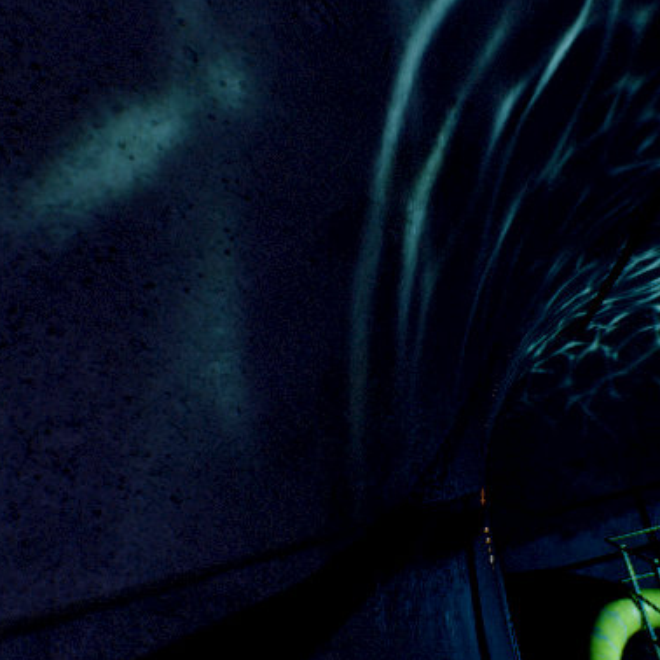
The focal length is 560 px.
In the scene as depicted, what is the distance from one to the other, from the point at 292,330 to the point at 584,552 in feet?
27.4

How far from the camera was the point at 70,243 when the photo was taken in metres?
0.84

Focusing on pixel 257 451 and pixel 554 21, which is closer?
pixel 257 451

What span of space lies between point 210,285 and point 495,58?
3.06ft

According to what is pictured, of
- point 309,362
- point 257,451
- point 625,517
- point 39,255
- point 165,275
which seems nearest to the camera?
point 39,255

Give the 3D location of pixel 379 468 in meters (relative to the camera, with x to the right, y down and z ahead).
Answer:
(0.12, 0.32, 1.25)

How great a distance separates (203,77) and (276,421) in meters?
0.57

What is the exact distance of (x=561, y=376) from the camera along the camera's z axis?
7608mm

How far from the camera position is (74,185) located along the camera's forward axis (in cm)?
83

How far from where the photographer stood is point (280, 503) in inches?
40.1

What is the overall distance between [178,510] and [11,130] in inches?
22.7

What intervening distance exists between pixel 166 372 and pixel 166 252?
19 centimetres

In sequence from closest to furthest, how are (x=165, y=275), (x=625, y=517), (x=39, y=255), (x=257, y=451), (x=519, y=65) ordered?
(x=39, y=255), (x=165, y=275), (x=257, y=451), (x=519, y=65), (x=625, y=517)

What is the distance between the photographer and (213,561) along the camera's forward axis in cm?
93

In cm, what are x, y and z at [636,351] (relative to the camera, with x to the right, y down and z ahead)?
(435, 32, 736)

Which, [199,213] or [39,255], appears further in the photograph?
[199,213]

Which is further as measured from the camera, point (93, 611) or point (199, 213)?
point (199, 213)

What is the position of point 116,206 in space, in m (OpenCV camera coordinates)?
(-0.30, -0.17, 0.86)

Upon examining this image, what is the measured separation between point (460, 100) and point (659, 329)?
7178 mm

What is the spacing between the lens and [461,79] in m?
1.30

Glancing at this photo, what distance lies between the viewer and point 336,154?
1075mm

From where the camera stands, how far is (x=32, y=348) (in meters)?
0.82

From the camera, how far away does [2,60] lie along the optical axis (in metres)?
0.78
